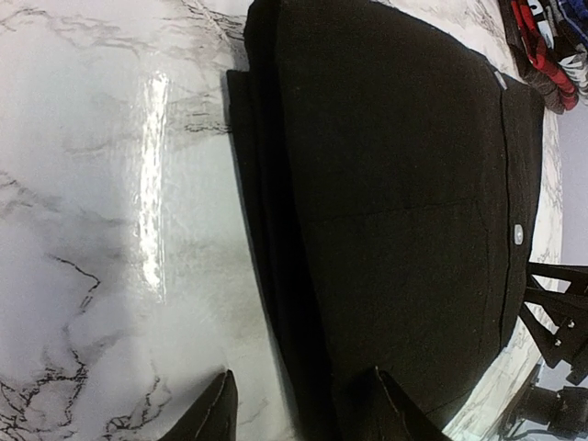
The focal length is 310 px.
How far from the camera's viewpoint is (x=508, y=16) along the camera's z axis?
0.850 ft

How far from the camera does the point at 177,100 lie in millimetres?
83

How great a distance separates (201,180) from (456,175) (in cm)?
12.5

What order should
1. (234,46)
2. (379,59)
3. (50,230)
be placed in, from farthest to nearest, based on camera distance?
(379,59) → (234,46) → (50,230)

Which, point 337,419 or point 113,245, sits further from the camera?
point 337,419

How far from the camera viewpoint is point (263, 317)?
0.336ft

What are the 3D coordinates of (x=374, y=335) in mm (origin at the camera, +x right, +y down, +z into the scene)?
(31, 45, 120)

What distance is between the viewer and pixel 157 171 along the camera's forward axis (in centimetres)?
8.1

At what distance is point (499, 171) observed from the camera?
184 millimetres

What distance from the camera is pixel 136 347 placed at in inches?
3.09

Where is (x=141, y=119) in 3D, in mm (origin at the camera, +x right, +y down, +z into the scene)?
(-45, -30, 77)

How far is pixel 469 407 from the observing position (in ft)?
0.740

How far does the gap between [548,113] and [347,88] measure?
1.736 ft

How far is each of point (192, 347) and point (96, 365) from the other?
0.103 feet

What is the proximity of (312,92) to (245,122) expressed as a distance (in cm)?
2.5

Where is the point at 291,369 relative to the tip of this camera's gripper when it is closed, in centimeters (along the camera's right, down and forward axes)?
(-0.4, 0.1, 1.5)

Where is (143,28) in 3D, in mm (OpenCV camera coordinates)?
(-48, -61, 74)

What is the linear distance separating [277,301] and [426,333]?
84 mm

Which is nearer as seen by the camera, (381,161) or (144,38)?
(144,38)

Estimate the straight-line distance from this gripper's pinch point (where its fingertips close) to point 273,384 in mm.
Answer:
18

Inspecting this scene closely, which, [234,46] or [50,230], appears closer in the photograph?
[50,230]

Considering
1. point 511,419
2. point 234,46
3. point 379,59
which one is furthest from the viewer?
point 511,419

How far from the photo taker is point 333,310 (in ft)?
0.357

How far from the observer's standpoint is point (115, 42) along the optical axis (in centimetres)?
6.9

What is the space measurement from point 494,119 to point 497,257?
0.316 ft

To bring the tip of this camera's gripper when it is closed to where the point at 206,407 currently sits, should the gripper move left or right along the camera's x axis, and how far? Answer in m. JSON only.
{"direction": "left", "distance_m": 0.025}

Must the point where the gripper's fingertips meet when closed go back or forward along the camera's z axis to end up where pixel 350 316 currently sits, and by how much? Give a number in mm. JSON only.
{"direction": "forward", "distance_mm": 20}
